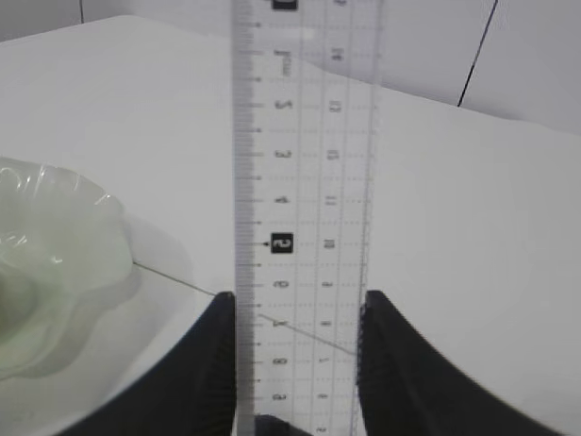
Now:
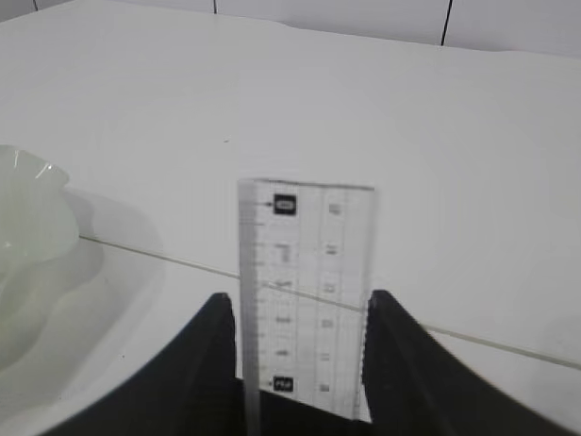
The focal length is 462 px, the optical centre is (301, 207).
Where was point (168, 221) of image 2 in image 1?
[200, 253]
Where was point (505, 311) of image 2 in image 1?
[492, 377]
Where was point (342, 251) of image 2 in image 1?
moved
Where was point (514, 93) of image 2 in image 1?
[521, 164]
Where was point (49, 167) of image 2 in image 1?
[108, 196]
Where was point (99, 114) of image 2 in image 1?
[141, 139]
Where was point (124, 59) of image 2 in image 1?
[164, 85]
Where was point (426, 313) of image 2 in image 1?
hidden
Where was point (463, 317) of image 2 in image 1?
hidden
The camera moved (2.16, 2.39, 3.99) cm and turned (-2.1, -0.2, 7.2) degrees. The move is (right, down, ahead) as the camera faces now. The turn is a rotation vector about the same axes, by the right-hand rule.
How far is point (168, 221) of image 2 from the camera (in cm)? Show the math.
In image 1: (200, 253)
Lens distortion: small
With the camera's turn undone = (200, 253) rotated by (2.1, 0.2, -7.2) degrees = (208, 248)
Shift in x = 208 − 168 = 40 px
Pixels from centre = 208 − 301 = -93 px
Depth = (focal length × move right − pixels from centre × move ahead) / shift = (462 × 2.16 − (-93) × 3.99) / 40 = (997.92 − (-371.07)) / 40 = 1368.99 / 40 = 34.2 cm
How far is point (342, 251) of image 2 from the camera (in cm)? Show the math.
In image 1: it moved, so can't triangulate
Estimated depth ≈ 10.7 cm
